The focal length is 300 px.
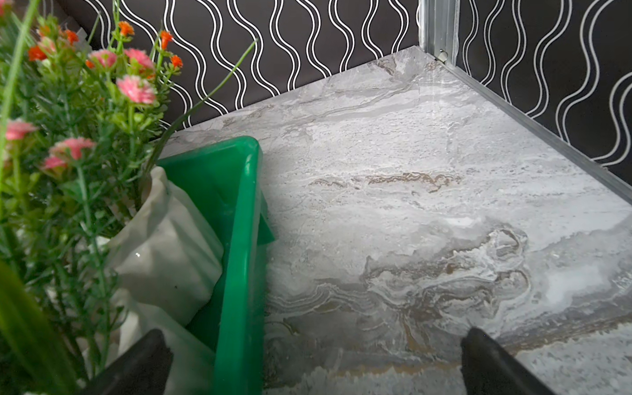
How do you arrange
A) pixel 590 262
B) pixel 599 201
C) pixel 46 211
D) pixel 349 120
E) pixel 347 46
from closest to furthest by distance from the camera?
pixel 46 211
pixel 590 262
pixel 599 201
pixel 349 120
pixel 347 46

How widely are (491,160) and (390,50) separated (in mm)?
264

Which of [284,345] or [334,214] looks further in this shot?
[334,214]

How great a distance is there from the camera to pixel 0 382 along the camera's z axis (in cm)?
9.1

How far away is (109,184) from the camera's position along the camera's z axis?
0.10 metres

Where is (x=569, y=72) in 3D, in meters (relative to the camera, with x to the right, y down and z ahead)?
(0.228, -0.105, 0.260)

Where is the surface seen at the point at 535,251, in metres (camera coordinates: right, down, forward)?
(0.135, 0.031, 0.183)

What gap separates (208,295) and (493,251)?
18.7 centimetres

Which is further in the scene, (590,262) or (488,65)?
(488,65)

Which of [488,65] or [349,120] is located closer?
[349,120]

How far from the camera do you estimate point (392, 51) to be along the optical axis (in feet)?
1.42

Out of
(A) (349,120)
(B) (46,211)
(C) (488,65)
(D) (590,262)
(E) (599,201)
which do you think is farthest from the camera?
(C) (488,65)

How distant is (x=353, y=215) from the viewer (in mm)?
235

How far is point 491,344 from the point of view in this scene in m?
0.08

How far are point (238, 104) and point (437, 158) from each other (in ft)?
0.99

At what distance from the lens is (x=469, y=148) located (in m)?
0.25

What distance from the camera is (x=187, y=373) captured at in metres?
0.13

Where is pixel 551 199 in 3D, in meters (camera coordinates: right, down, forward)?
(0.162, 0.001, 0.203)

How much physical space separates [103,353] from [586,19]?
36.6cm

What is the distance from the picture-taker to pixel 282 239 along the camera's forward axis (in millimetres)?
236

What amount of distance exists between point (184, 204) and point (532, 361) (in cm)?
20.9

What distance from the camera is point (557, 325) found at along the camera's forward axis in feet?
0.52
